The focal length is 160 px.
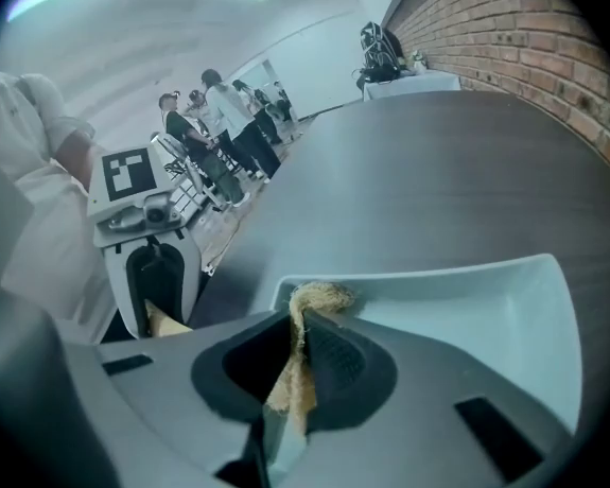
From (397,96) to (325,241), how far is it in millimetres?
630

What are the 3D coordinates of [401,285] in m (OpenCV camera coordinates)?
(0.064, 0.028, 0.097)

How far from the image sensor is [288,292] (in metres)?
0.130

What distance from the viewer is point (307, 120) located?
352.2 cm

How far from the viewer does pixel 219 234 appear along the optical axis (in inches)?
73.41

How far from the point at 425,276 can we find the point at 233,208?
234.9 centimetres

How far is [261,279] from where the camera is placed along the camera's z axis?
18.4 centimetres

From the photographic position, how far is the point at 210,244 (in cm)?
182.6

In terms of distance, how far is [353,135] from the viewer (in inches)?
11.91

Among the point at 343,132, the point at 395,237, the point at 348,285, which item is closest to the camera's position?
the point at 348,285

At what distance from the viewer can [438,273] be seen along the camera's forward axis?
7.9 cm

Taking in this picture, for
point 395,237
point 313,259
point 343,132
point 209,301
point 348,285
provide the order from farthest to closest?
1. point 343,132
2. point 209,301
3. point 313,259
4. point 395,237
5. point 348,285

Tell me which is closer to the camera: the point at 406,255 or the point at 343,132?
the point at 406,255

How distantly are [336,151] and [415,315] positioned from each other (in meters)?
0.301

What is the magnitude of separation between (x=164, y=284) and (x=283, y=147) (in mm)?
3335

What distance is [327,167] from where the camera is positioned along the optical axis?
0.265 metres

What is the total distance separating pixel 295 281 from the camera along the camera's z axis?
0.127 meters

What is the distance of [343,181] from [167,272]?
25.6 centimetres

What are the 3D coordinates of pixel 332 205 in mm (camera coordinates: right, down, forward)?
(36, -50, 204)

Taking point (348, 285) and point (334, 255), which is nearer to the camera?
point (348, 285)

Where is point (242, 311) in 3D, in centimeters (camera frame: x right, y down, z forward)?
(-7.0, 7.8, 16.8)

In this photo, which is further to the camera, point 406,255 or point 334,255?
point 334,255

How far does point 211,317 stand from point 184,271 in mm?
76
